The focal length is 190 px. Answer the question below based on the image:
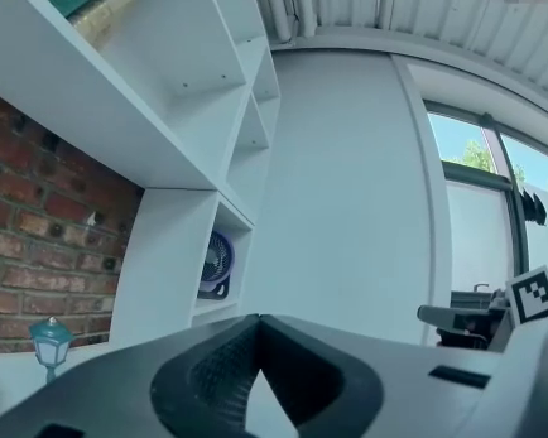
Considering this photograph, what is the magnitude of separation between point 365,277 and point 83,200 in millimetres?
957

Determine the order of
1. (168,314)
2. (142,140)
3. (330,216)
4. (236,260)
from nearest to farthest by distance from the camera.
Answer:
(142,140), (168,314), (236,260), (330,216)

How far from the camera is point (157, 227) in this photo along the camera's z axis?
0.393 metres

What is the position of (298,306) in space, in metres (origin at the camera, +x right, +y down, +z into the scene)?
(0.102, 0.350, 0.729)

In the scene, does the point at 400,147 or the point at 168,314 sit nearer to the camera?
the point at 168,314

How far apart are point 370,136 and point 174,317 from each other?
1110 millimetres

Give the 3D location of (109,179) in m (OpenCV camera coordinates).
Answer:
(-0.439, -0.106, 0.400)

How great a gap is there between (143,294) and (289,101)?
1.222m

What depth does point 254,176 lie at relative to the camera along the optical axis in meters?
0.704

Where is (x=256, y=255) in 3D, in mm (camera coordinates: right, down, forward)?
(-73, 161, 820)

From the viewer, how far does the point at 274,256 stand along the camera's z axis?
806 millimetres

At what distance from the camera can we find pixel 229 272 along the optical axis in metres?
0.498

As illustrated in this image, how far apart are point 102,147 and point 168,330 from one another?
378 millimetres

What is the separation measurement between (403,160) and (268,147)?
2.216ft

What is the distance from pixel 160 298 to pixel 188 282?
0.261 ft

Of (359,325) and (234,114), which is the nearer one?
(234,114)

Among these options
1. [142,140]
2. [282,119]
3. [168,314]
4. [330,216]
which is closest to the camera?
[142,140]

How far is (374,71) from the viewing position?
1066mm

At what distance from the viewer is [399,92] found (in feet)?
3.196

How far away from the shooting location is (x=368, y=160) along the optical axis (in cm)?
87.0

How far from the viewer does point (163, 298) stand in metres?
0.342

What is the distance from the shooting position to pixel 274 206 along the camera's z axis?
877mm

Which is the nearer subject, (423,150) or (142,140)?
(142,140)
